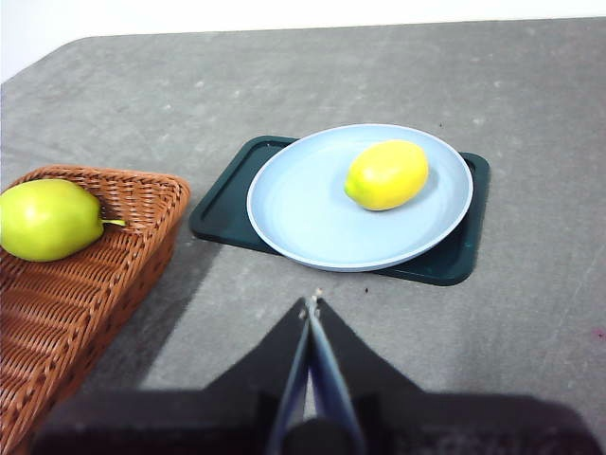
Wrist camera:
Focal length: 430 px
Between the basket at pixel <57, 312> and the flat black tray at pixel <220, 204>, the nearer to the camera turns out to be the basket.
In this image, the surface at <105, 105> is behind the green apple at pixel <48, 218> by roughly 303 mm.
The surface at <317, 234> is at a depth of 378 mm.
